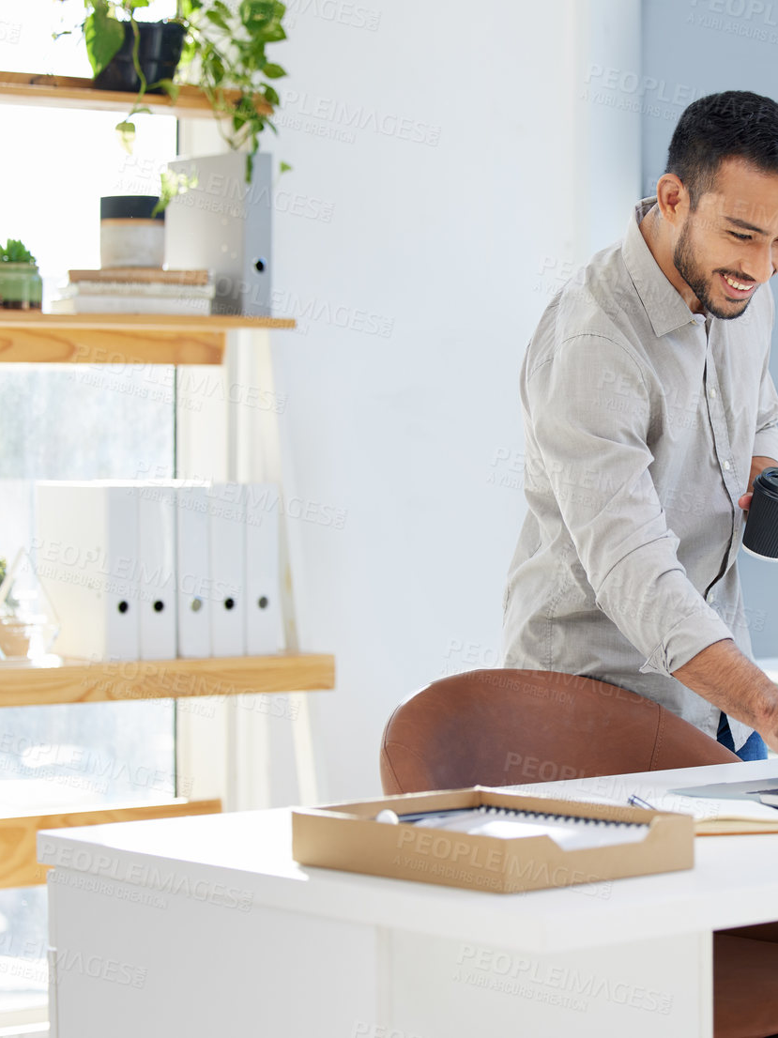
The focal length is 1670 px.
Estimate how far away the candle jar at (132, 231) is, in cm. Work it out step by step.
Edges: (132, 195), (132, 267)
Actual span: about 14.5 cm
Span in pixels = 267 - 195 = 72 px
Depth = focal length * actual span / span in pixels = 1670 * 14.5 / 72 = 336.3 cm
